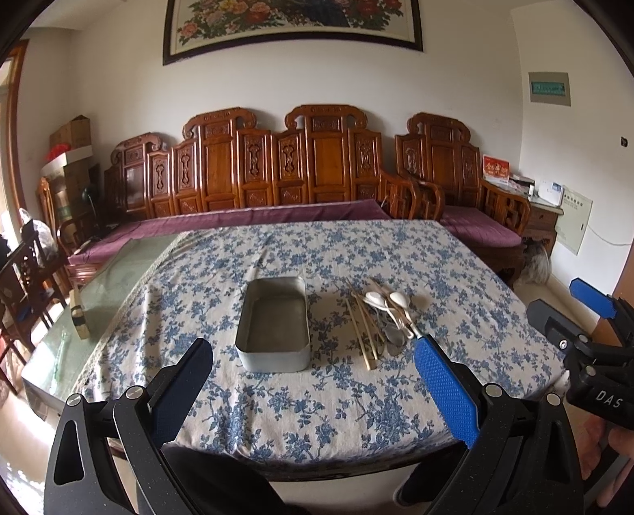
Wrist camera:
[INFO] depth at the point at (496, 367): 34.9 cm
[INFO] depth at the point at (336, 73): 131.1 cm
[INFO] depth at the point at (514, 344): 38.6 cm
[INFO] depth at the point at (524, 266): 133.4 cm
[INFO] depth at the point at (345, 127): 143.7 cm
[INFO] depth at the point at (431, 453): 28.2 cm
